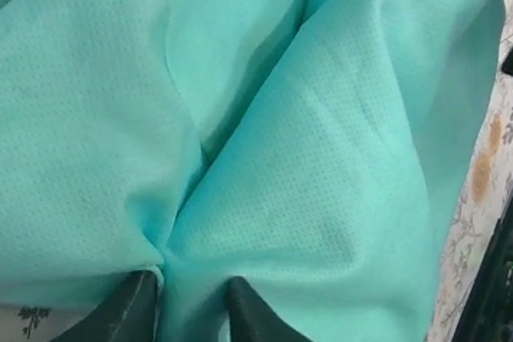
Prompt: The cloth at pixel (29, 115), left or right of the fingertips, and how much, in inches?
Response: left by 1.3 in

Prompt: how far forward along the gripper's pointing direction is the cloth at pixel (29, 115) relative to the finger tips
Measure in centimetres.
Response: 1.1 cm

